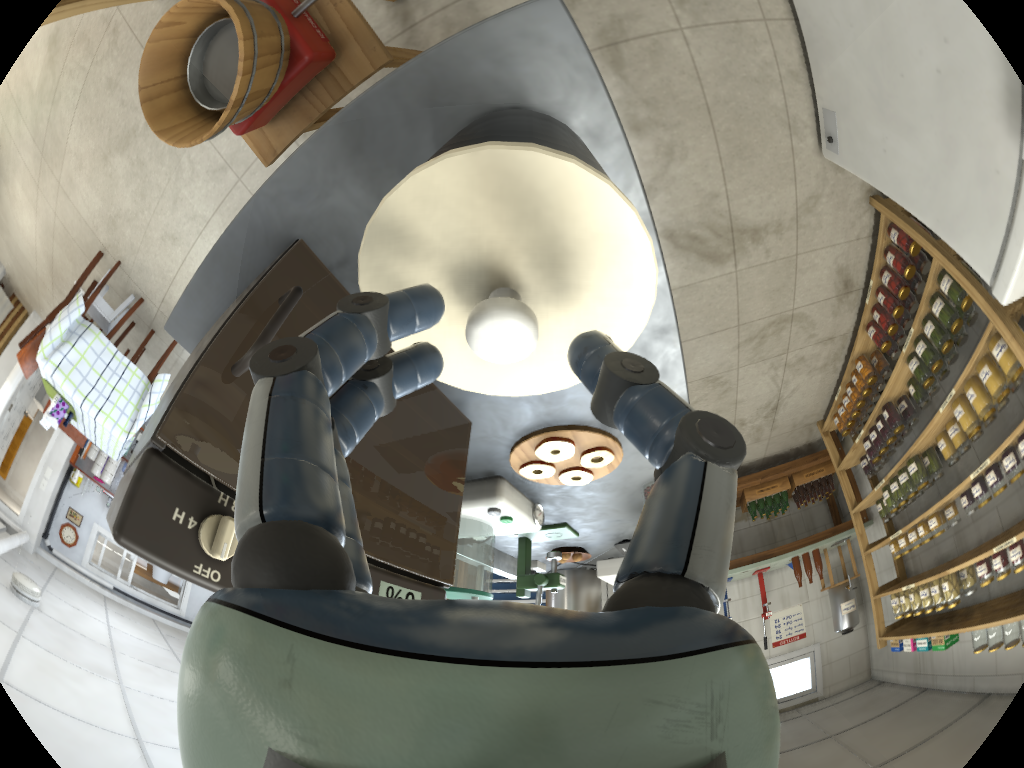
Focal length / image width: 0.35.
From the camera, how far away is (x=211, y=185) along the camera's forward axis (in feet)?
2.957

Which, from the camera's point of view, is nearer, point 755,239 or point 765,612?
point 755,239

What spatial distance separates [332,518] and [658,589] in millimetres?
52

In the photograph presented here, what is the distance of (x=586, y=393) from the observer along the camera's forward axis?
1.507 ft

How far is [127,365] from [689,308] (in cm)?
278.6

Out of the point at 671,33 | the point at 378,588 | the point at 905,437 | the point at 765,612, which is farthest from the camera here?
the point at 765,612

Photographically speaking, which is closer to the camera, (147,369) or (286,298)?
(286,298)

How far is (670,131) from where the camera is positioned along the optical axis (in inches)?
32.25

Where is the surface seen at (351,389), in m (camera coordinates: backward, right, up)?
(-0.100, -0.048, -0.002)

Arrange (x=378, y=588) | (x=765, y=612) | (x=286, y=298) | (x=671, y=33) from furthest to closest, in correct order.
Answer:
1. (x=765, y=612)
2. (x=671, y=33)
3. (x=378, y=588)
4. (x=286, y=298)

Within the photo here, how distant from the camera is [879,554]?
1.340 metres

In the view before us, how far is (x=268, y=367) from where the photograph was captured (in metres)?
0.066

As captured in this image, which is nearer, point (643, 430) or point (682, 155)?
point (643, 430)

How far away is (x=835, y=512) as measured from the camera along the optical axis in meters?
1.978

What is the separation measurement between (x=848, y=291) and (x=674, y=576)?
1.966 meters

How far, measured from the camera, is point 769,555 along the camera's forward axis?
70.85 inches

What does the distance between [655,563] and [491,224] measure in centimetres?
11.8

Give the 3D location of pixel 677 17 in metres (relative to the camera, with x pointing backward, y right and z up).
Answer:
(-0.531, 0.458, 1.014)

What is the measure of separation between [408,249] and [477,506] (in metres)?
0.568

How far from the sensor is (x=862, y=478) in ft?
5.435

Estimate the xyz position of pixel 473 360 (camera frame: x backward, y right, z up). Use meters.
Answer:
(-0.178, -0.019, 0.012)

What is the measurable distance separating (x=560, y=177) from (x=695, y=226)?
4.055ft

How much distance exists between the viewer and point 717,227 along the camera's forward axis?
1044 millimetres
